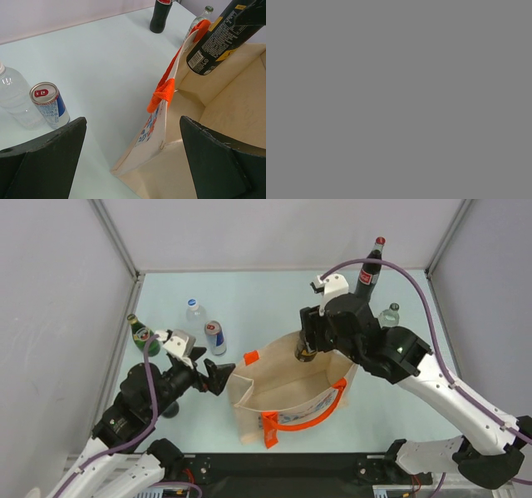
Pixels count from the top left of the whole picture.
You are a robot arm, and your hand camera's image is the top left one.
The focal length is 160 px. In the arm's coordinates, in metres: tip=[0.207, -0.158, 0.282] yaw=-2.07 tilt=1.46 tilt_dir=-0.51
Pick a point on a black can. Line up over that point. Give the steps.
Black can: at (210, 45)
Going straight down, the gripper lands at: (119, 170)
Gap right in the picture ≈ 0.134 m
Gap up in the picture ≈ 0.157 m
Picture right, in the arm's axes = (cos(yaw), sin(yaw)) = (cos(-2.07), sin(-2.07)) = (-0.479, -0.878)
Picture up, in the arm's axes = (-sin(yaw), cos(yaw)) = (0.878, -0.479)
Move = gap right · picture right + gap up · picture up = 0.134 · (-0.479, -0.878) + 0.157 · (0.878, -0.479) = (0.074, -0.193) m
Goal = tip + move = (0.207, -0.158) + (0.074, -0.193) = (0.281, -0.351) m
Distance to move = √(0.074² + (-0.193)²) = 0.207 m
Lined up before moving (within 0.02 m)? 0.207 ≥ 0.02, so no
